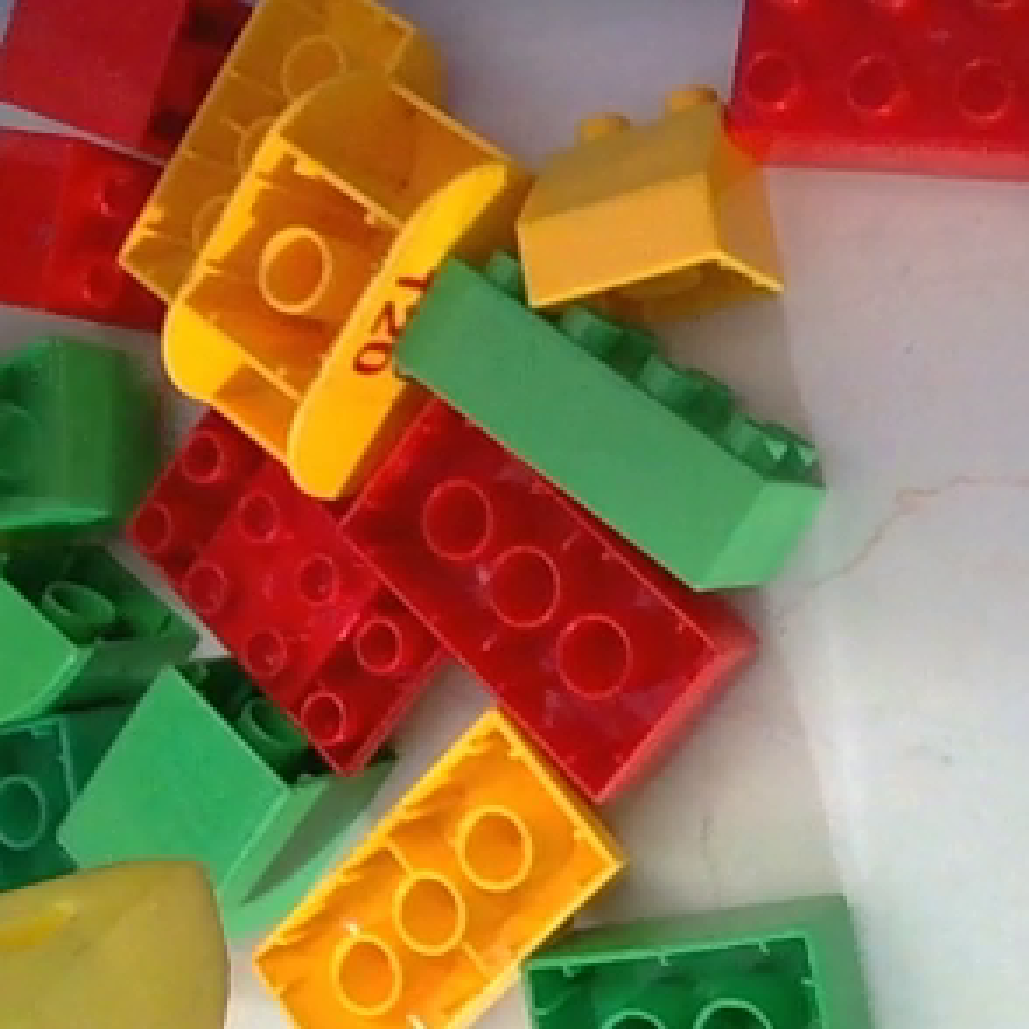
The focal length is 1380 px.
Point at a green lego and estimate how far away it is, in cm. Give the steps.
Position in the image: (708, 484)
Edge pixels: (429, 302), (792, 541)
Size in the image = sqrt((792 - 429)**2 + (541 - 302)**2) = 435 px
True size ~ 6.6 cm
Distance from the camera = focal length * true size / size in the image = 1380 * 6.6 / 435 = 20.9 cm
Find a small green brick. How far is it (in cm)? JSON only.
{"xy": [33, 442], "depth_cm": 24.3}
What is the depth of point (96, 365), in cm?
24.9
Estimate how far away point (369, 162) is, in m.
0.228
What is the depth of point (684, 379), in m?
0.203
